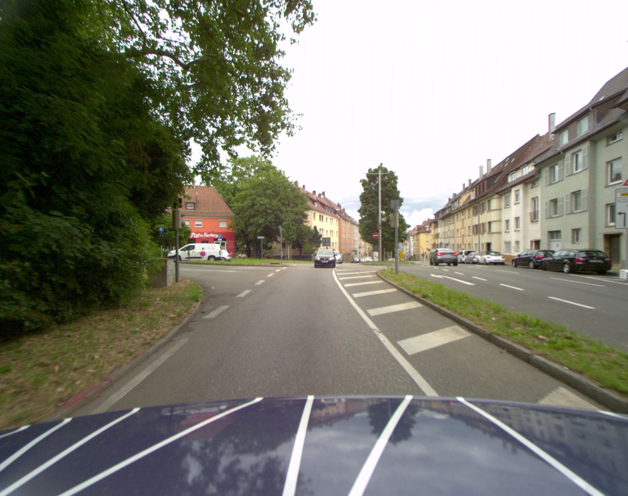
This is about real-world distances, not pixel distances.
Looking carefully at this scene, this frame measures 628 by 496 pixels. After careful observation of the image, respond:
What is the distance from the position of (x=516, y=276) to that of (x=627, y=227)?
16.8 feet

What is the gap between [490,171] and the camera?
50.7 m

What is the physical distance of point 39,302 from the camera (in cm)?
479

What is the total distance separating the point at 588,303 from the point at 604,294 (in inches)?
91.0

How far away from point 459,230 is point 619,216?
47.2 m

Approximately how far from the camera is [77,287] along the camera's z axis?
5.66m

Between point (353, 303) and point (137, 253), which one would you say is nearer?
point (137, 253)

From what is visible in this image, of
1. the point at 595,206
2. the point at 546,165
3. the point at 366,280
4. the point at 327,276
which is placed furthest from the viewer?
the point at 546,165

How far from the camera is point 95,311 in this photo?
239 inches

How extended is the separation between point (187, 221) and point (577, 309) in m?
43.3

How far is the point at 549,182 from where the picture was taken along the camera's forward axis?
87.8 ft

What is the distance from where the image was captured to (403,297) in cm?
948

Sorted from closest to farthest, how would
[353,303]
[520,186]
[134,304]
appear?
[134,304]
[353,303]
[520,186]

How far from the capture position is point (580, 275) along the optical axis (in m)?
16.3

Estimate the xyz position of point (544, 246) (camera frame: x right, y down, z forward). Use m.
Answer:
(21.80, -0.11, 27.82)

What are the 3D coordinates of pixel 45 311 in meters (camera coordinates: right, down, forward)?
(-4.23, 1.00, 4.51)

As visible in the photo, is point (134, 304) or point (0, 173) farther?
point (134, 304)

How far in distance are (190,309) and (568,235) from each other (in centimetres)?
2830

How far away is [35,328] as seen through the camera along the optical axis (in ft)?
14.0

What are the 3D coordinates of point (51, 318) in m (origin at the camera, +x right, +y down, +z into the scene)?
(-4.58, 1.22, 4.99)

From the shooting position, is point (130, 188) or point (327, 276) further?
point (327, 276)

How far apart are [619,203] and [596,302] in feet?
25.5

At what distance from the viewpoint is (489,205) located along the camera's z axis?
40349 millimetres
